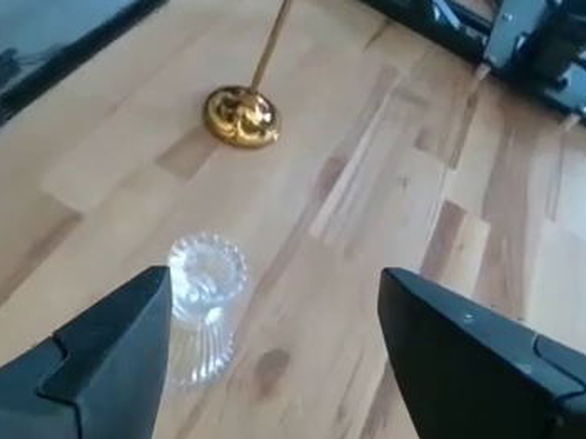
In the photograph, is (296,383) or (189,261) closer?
(189,261)

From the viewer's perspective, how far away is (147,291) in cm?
9.0

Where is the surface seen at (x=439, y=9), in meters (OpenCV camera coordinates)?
(0.160, -0.232, 0.605)

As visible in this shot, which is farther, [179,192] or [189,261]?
[179,192]

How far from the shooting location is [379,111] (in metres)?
0.52

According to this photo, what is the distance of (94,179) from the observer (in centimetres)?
37.1

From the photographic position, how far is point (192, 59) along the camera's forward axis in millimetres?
475

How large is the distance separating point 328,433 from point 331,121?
0.27 meters

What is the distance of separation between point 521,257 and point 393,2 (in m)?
0.32

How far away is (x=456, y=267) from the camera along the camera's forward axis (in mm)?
443

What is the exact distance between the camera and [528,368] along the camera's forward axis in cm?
7.0

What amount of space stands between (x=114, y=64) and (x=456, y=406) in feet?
1.40

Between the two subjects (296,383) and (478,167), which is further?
(478,167)

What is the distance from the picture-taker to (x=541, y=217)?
20.19 inches

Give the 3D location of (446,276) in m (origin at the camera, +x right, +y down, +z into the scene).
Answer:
(0.116, 0.043, 0.435)

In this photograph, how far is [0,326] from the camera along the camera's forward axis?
0.972 ft

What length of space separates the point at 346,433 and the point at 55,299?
192 millimetres
